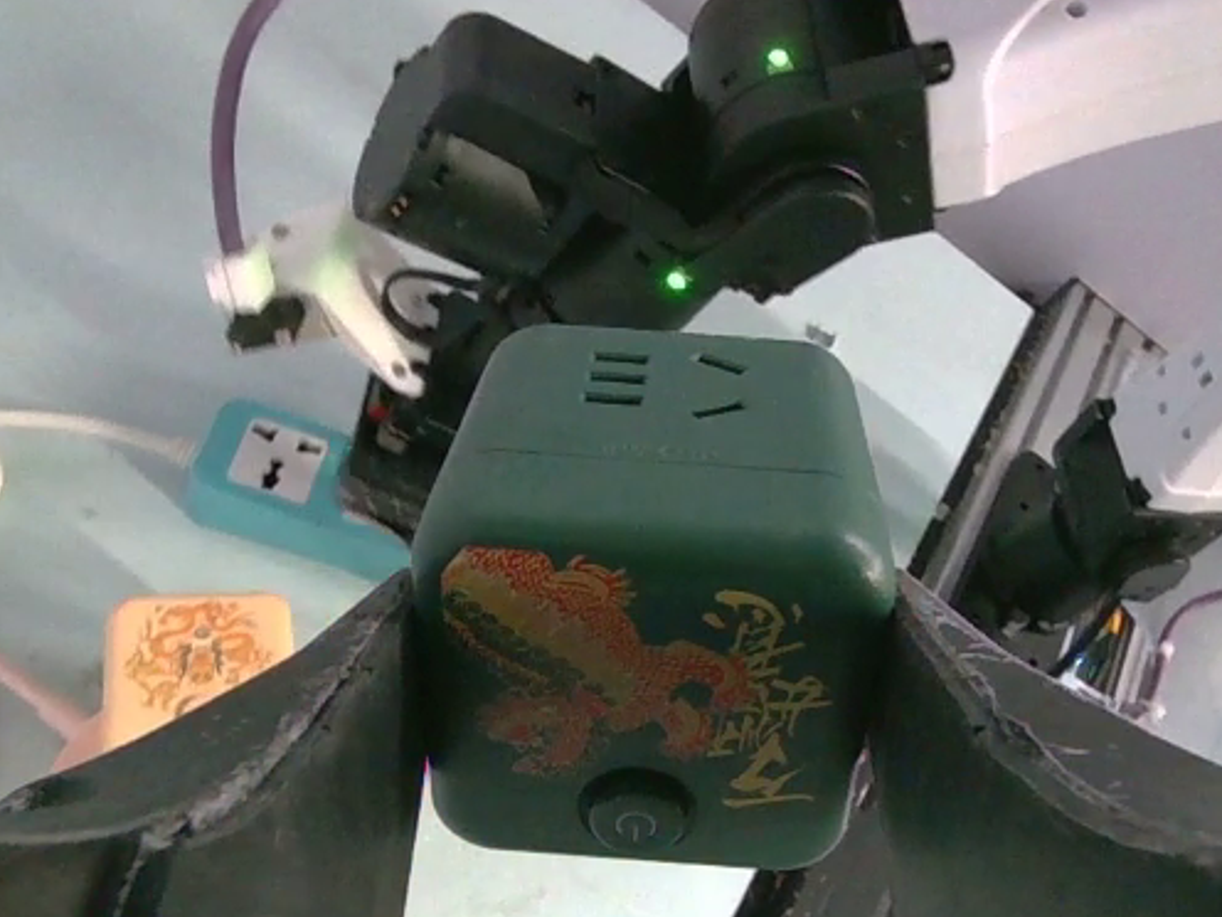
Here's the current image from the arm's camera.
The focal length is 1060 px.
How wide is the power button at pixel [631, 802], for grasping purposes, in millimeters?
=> Roughly 14 mm.
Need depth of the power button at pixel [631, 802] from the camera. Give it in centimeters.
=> Maybe 13.2 cm.
